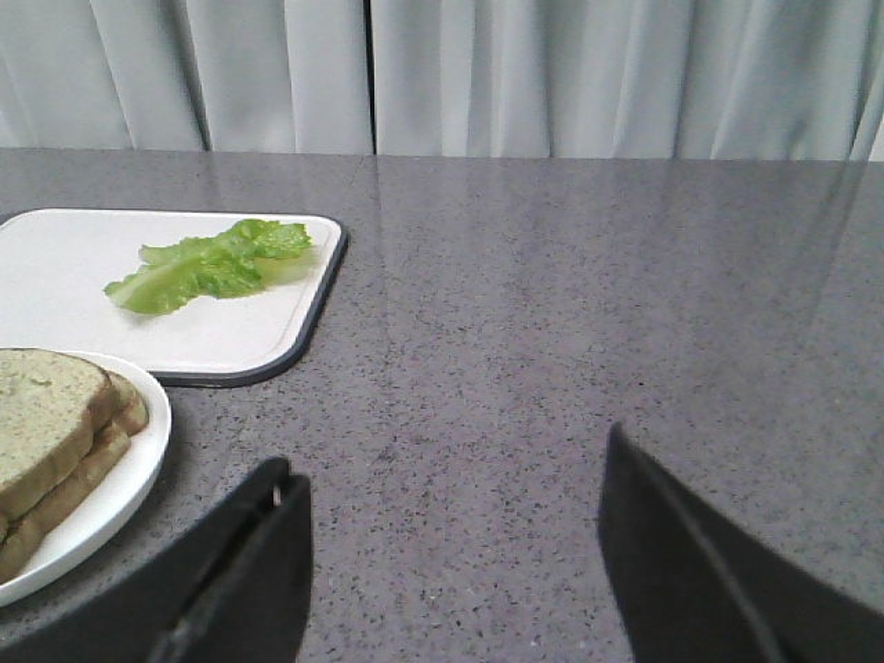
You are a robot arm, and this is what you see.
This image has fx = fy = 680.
For alignment with the gripper, which side of the frame should the lettuce be shifted toward?
Right
Ignoring left and right, is the lettuce up or down from the plate at <127, 484> in the picture?
Up
If the plate at <127, 484> stays put, does the lettuce need a nudge closer to the camera or farther from the camera to meet it?
Closer
Determine whether the gripper fingers lie to the left or right of the plate at <127, 484> in image coordinates.
Right
